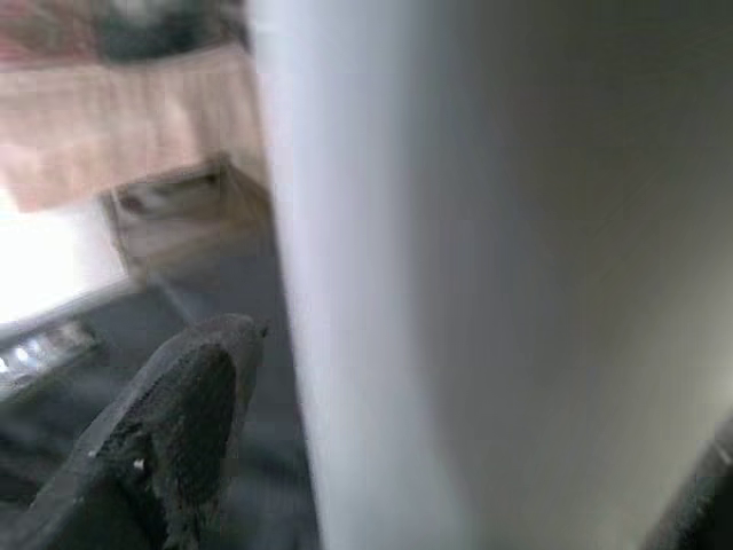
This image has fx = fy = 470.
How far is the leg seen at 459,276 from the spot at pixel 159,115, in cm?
Approximately 101.8 cm.
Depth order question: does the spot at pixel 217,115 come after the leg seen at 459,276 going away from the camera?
Yes.
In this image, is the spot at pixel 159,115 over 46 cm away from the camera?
Yes.
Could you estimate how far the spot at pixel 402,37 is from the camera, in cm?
Approximately 5.8 cm.
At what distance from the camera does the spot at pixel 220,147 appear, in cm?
Approximately 101.9 cm.
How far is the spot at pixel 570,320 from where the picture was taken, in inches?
Approximately 2.3 in.
